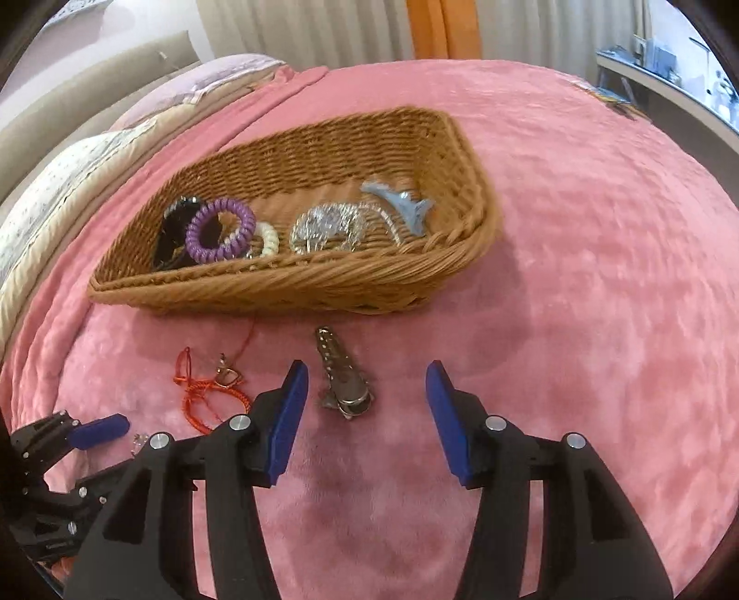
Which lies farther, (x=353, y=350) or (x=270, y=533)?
(x=353, y=350)

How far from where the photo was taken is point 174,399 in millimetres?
142

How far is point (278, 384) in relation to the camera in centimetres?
13.8

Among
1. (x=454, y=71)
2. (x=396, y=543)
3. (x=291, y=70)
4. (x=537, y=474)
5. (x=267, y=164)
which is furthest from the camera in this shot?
(x=291, y=70)

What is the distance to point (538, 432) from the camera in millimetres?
99

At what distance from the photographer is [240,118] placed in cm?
54.3

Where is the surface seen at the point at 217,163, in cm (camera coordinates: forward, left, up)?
(24.0, 15.6, 14.2)

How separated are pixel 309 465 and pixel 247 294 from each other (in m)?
0.079

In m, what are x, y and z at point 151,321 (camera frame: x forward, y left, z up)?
(0.187, 0.181, -0.017)

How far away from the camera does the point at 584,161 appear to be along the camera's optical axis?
217 millimetres

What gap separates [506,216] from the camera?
181mm

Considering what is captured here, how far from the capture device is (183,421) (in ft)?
0.432

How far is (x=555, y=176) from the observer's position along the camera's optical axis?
8.02 inches

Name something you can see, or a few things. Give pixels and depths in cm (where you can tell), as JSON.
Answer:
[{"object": "wicker basket", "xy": [324, 286], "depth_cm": 10.1}, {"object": "white coil tie", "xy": [268, 240]}, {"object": "metal hair clip", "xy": [340, 374], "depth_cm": 12.8}, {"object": "blue clip", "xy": [402, 206], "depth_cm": 16.8}, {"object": "purple coil hair tie", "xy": [221, 230]}, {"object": "red cord necklace", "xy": [208, 388]}]

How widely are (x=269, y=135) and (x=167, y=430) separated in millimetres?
252

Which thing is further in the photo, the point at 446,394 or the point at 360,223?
the point at 360,223

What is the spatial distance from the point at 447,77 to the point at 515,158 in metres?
0.532

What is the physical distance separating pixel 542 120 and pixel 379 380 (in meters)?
0.425
